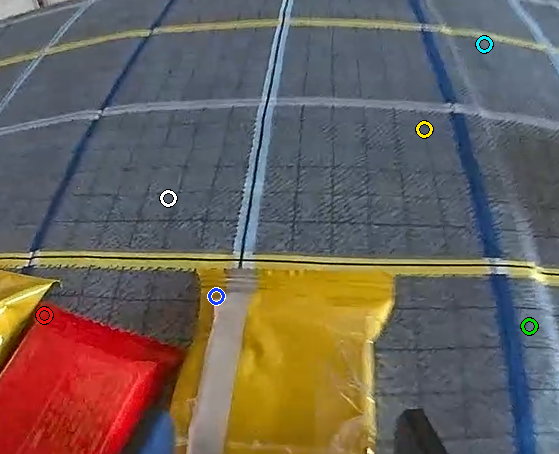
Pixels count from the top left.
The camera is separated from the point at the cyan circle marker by 0.300 meters.
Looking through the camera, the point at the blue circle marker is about 0.162 meters away.
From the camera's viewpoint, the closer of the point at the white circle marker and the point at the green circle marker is the point at the green circle marker.
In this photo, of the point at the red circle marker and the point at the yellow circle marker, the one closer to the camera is the point at the red circle marker.
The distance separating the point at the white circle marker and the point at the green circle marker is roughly 0.168 meters.
